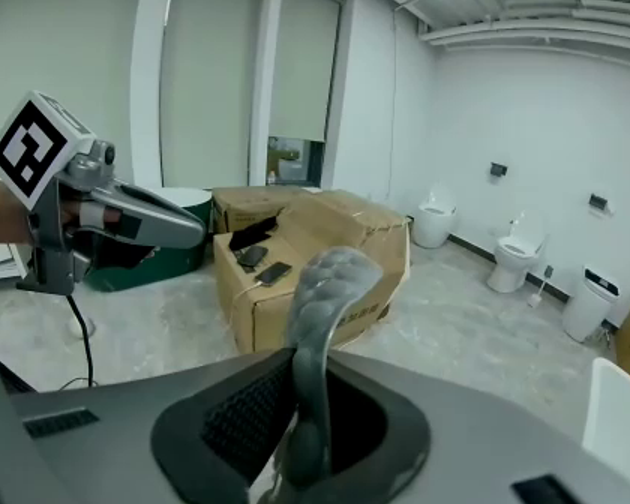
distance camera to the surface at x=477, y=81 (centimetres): 194
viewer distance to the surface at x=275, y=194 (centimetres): 160
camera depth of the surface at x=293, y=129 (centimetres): 205
